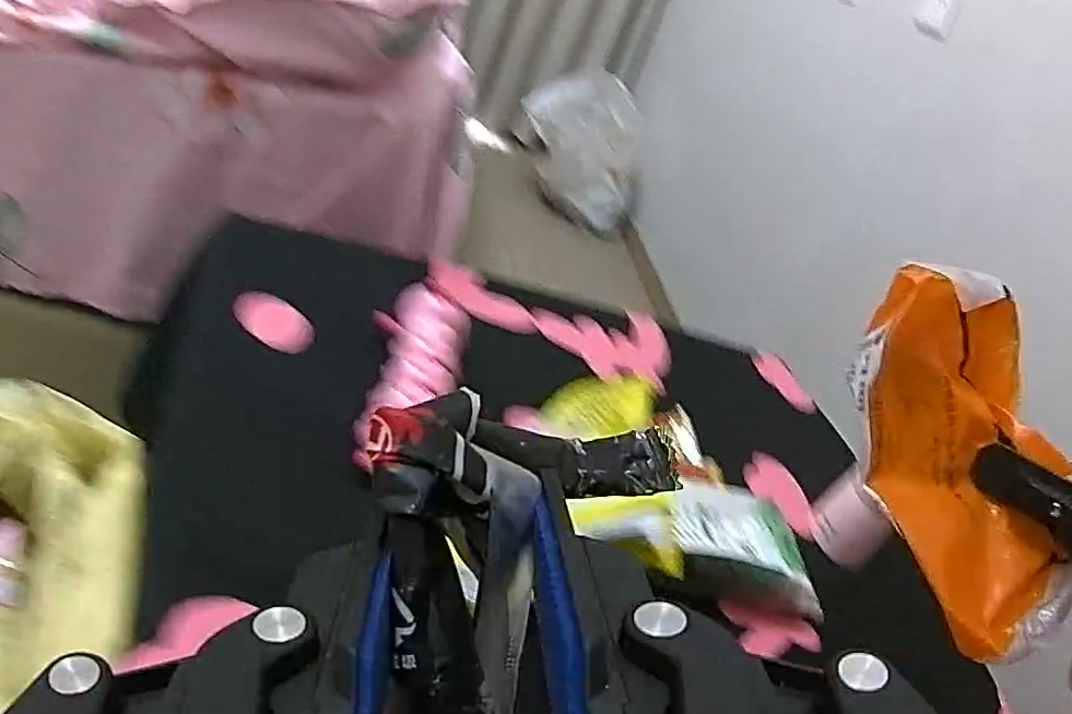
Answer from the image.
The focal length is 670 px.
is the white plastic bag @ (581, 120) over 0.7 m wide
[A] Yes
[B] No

B

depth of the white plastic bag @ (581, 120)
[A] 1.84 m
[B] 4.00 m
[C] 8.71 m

A

